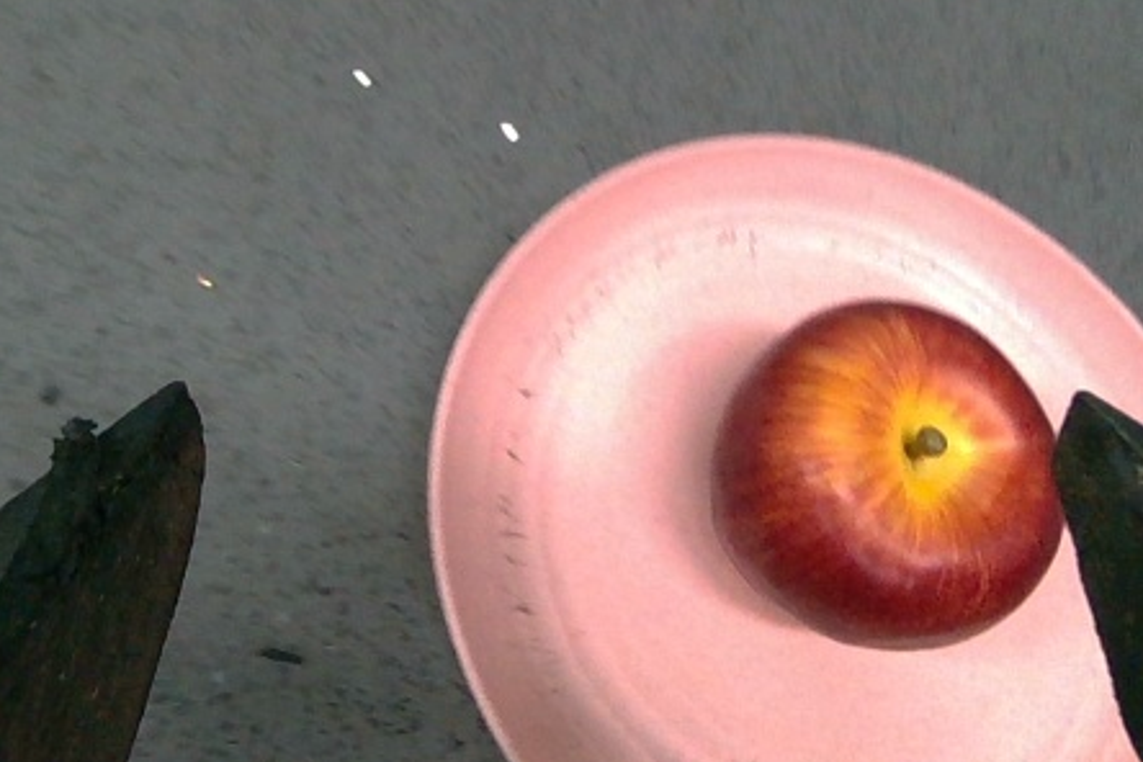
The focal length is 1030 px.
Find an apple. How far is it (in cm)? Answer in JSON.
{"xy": [884, 500], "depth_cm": 21.9}
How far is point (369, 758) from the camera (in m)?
0.24
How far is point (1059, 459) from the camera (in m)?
0.10
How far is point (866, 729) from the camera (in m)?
0.26
